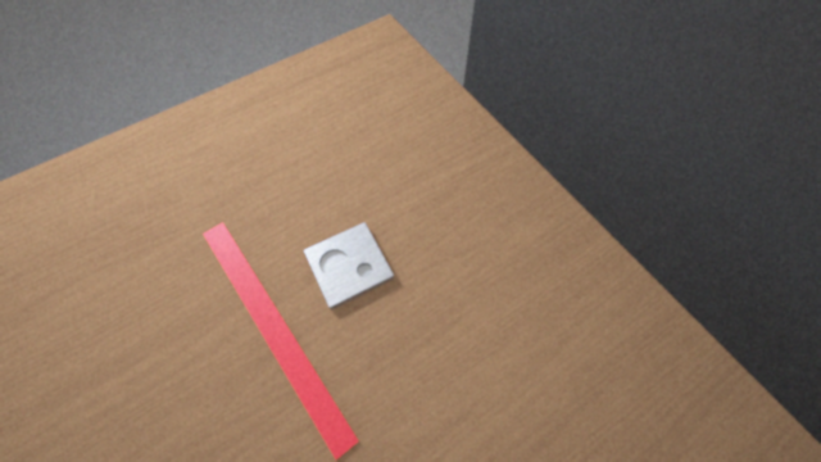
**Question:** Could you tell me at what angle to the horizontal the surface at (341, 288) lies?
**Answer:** 0 deg

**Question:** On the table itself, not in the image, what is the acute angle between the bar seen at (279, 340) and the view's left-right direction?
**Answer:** 53 deg

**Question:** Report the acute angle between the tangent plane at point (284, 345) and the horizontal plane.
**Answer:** 0 deg

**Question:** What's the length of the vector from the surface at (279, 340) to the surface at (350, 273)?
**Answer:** 0.09 metres

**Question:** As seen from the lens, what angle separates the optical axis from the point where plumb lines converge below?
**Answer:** 27 deg

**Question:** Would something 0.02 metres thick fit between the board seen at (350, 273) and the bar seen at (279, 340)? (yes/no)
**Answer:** yes

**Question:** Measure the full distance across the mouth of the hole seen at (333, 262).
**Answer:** 0.03 metres

